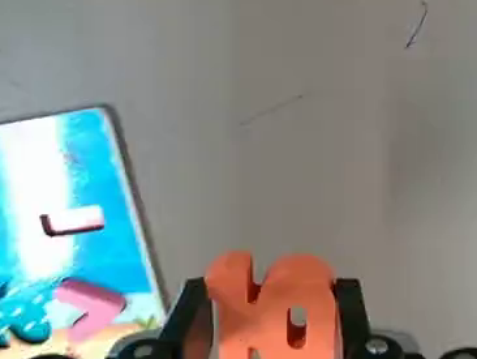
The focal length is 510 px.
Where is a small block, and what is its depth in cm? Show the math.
Location: (84, 218)
Opposite edges: (43, 226), (104, 216)
Size in the image = √((104 - 43)² + (226 - 216)²) = 62 px
Physical size ≈ 3.2 cm
Depth = focal length · physical size / size in the image = 510 · 3.2 / 62 = 26.3 cm
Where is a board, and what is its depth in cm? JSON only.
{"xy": [17, 253], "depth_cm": 25.4}
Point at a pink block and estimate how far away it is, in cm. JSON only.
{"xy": [101, 303], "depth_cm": 25.3}
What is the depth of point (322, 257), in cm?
24.8
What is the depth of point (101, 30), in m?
0.232
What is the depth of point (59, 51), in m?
0.235
